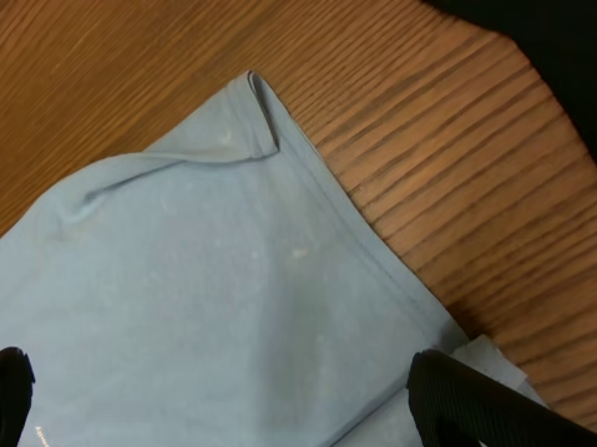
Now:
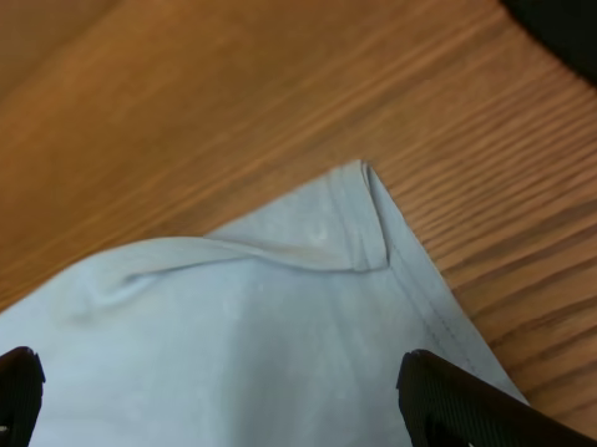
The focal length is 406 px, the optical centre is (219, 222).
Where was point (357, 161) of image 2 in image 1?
[244, 73]
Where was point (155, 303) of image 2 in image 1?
[110, 213]
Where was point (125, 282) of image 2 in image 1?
[86, 201]
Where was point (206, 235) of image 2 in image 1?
[140, 154]
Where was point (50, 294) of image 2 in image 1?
[28, 223]
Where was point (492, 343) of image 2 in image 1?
[346, 194]
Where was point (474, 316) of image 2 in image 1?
[337, 177]
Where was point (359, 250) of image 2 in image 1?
[254, 142]
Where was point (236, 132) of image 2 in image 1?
[152, 65]
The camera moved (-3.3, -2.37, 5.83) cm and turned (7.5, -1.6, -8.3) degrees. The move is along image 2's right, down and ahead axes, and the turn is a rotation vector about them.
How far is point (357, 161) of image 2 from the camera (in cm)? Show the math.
In image 1: (244, 73)
Lens distortion: small
With the camera's turn undone = (244, 73) rotated by (-7.5, 1.6, 8.3) degrees = (271, 136)
Disparity in x = 271 − 357 = -86 px
Pixels from centre = 271 − 219 = 52 px
Depth = (focal length × move right − pixels from centre × move ahead) / disparity = (406 × (-3.3) − 52 × 5.83) / (-86) = (-1339.8 − 303.16) / (-86) = -1642.96 / (-86) = 19.1 cm
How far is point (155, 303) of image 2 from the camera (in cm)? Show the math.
In image 1: (110, 213)
Lens distortion: small
With the camera's turn undone = (110, 213) rotated by (-7.5, 1.6, 8.3) degrees = (120, 251)
Disparity in y = 251 − 303 = -52 px
Pixels from centre = 251 − 222 = 29 px
Depth = (focal length × move down − pixels from centre × move ahead) / disparity = (406 × (-2.37) − 29 × 5.83) / (-52) = (-962.22 − 169.07) / (-52) = -1131.29 / (-52) = 21.8 cm
